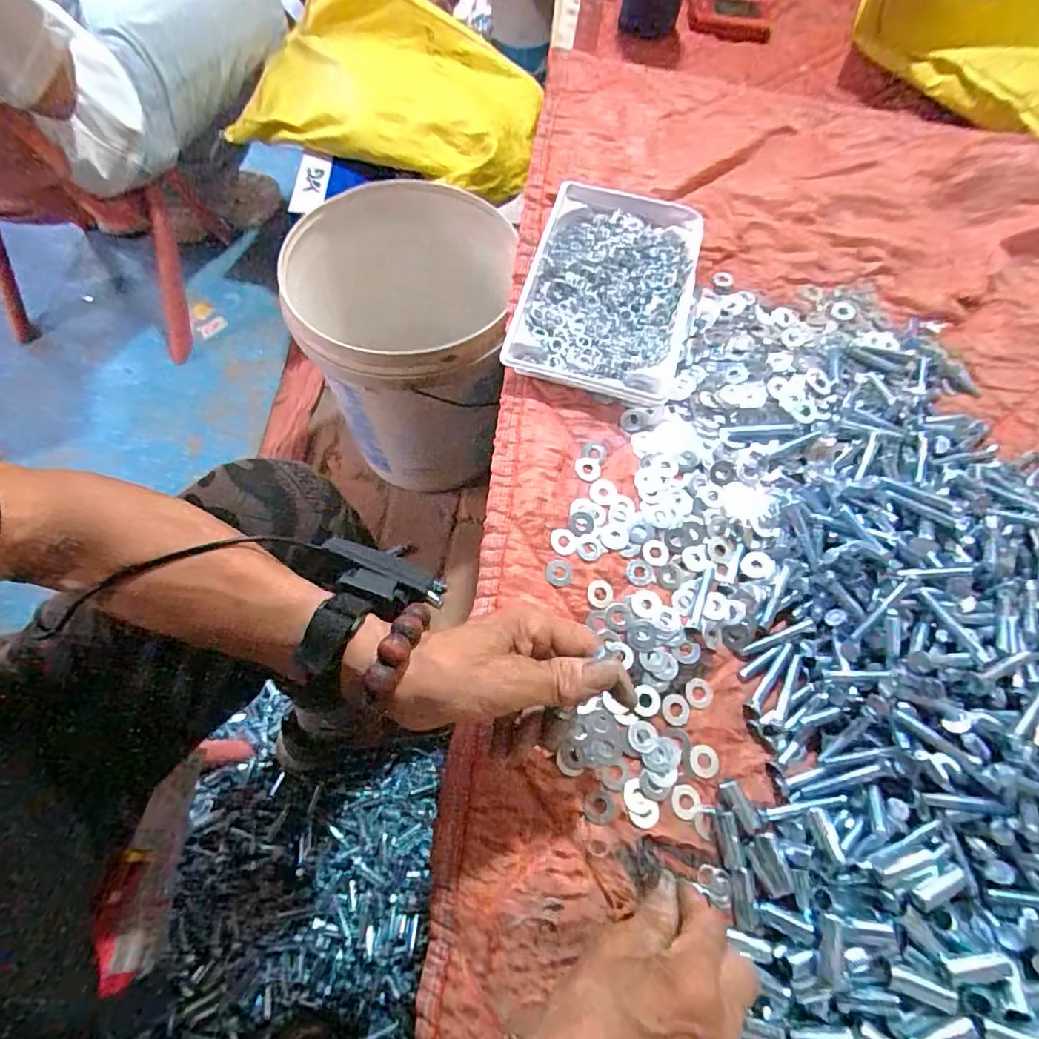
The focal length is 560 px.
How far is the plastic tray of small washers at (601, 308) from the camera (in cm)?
53.3
